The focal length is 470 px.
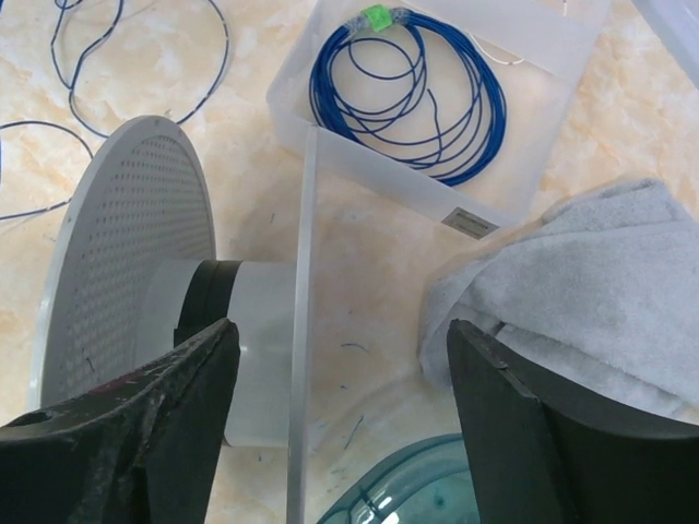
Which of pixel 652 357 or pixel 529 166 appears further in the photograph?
pixel 529 166

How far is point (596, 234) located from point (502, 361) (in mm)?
235

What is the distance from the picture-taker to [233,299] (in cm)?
18.5

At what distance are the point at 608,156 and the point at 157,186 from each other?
32.4 cm

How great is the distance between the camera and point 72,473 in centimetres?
6.1

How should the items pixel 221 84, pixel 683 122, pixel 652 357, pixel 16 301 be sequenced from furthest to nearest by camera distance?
pixel 683 122
pixel 221 84
pixel 16 301
pixel 652 357

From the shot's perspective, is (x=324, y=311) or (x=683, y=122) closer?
(x=324, y=311)

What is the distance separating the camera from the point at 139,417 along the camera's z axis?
81mm

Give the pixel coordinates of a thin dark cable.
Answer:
(35, 122)

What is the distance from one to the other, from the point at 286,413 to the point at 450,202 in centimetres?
17.2

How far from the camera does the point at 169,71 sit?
0.341 metres

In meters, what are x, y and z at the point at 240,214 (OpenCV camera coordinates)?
(-0.075, -0.033, 0.327)

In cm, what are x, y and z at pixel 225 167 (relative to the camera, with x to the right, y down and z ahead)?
(-8.6, -6.6, 33.2)

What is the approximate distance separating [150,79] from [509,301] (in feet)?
0.964

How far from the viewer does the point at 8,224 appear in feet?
1.034

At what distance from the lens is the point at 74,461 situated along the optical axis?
0.061m

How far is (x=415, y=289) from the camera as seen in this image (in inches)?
12.84

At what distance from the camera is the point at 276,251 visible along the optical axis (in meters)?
0.324
